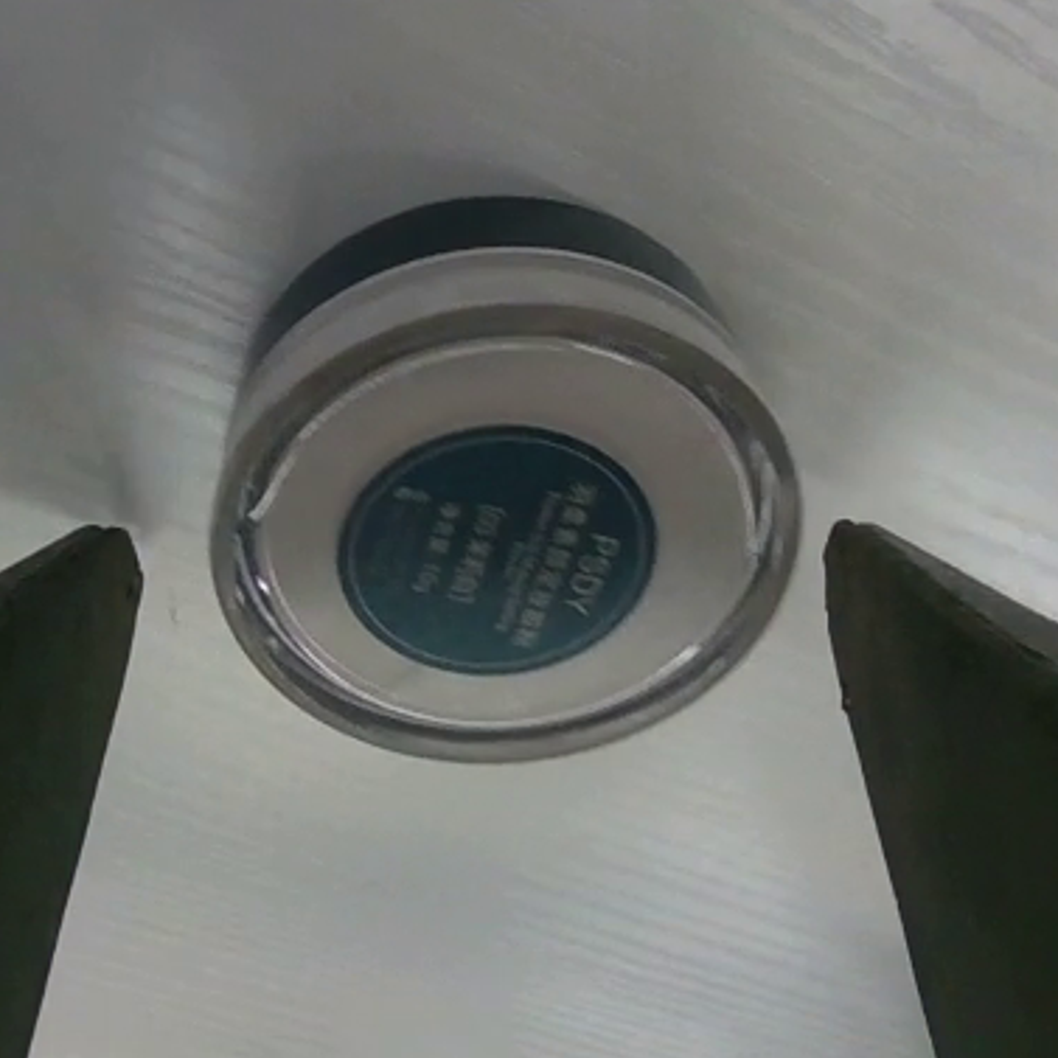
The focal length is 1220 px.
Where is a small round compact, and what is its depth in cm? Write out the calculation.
Position in the image: (503, 526)
Edges: (223, 478), (795, 478)
Span in pixels = 795 − 223 = 572 px
Physical span ≈ 6.2 cm
Depth = focal length × physical span ÷ span in pixels = 1220 × 6.2 ÷ 572 = 13.2 cm
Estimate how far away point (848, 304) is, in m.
0.149
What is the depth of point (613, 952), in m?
0.216
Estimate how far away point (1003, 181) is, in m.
0.141
